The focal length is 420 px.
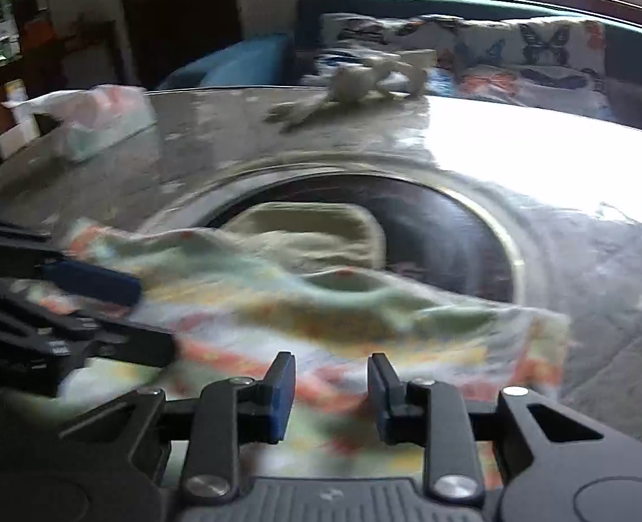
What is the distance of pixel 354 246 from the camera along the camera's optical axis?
0.253 meters

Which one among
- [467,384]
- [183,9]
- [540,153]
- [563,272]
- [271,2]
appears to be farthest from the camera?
[183,9]

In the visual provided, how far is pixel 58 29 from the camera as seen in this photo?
7.445 feet

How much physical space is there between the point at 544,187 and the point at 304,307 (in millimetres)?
233

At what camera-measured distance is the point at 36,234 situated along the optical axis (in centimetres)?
19.8

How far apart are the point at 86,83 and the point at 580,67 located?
9.884 feet

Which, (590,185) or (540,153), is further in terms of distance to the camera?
(540,153)

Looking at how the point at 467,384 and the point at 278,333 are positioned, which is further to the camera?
the point at 278,333

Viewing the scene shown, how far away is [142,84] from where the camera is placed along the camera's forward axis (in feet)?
7.889

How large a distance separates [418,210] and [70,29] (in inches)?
121.65

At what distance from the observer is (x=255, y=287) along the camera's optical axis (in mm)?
231

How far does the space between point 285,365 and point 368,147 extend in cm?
31.3

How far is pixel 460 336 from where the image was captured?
19.3cm

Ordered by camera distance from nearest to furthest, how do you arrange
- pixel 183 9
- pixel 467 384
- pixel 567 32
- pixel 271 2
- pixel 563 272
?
pixel 467 384
pixel 563 272
pixel 567 32
pixel 271 2
pixel 183 9

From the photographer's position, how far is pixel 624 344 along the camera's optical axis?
185mm

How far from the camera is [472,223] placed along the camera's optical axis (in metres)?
0.283

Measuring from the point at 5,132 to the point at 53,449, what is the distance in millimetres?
4477

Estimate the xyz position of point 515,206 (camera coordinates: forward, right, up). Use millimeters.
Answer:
(295, 148, 41)

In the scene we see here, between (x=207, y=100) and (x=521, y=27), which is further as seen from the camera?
(x=521, y=27)

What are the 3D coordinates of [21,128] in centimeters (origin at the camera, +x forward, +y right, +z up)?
(317.6, -288.9, 126.4)

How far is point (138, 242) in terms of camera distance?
274mm

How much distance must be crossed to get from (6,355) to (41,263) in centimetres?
9.4

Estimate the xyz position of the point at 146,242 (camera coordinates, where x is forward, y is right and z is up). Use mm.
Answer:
(272, -119, 12)
